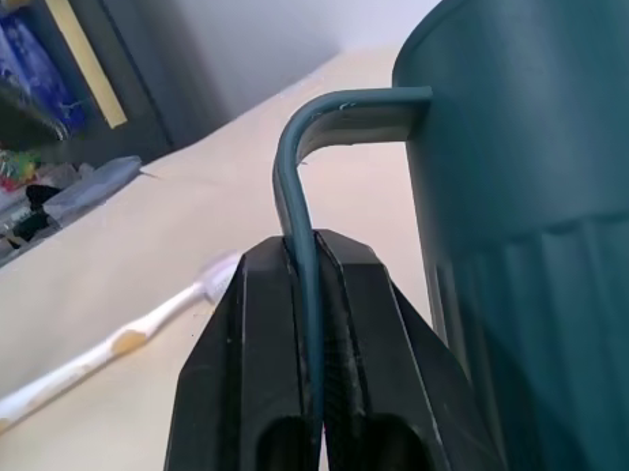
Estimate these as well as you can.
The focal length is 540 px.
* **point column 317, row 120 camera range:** 3.7 inches
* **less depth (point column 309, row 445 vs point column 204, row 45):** Point column 309, row 445
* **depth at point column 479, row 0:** 3.6 inches
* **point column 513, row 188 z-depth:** 3.4 inches
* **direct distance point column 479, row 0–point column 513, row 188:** 1.3 inches
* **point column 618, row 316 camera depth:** 3.0 inches
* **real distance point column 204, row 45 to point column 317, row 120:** 38.2 inches
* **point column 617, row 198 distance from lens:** 3.2 inches
